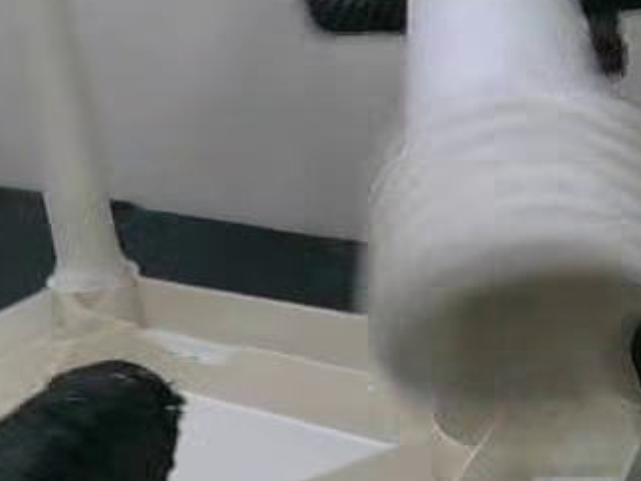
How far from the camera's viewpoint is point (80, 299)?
19.24 inches

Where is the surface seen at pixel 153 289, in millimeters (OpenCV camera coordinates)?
(-102, 32, 499)

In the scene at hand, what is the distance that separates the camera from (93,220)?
502 millimetres

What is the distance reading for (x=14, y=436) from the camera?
2.96 inches

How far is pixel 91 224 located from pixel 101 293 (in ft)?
0.143

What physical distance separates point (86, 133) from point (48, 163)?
0.094 ft

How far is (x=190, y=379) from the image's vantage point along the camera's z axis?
1.379ft

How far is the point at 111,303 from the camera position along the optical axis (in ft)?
1.602

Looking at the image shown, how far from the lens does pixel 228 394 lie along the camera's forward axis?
40.5 centimetres

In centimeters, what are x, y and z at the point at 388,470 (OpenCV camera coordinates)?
(2.7, 9.1, 30.9)

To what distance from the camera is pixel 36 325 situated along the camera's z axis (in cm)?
48.5

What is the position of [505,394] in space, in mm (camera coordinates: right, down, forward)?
(29, 24, 122)

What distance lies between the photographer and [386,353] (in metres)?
0.122

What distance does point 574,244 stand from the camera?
0.103 meters
